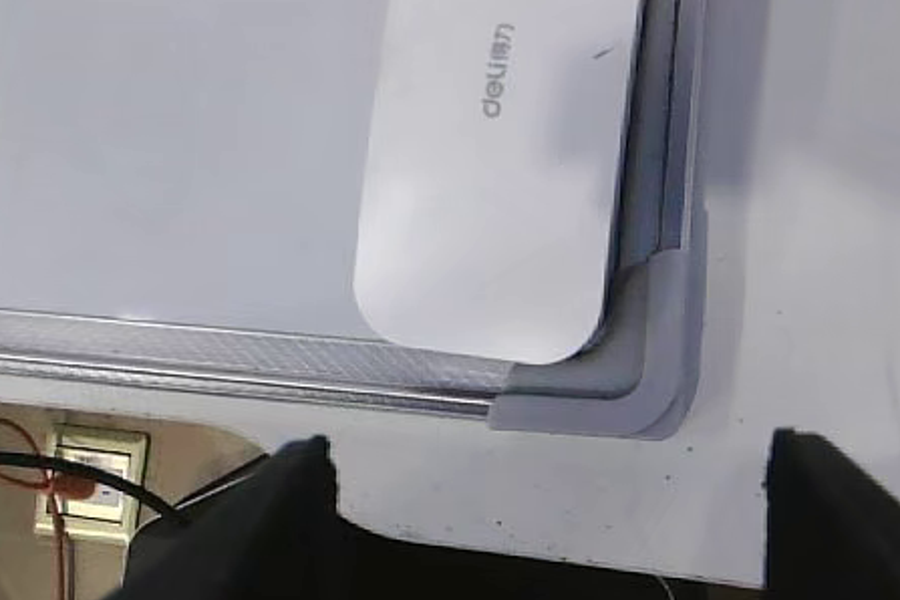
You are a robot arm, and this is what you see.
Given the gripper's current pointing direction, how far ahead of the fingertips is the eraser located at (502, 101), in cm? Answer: 13.0 centimetres.
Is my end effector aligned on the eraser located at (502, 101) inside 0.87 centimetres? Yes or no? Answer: No.
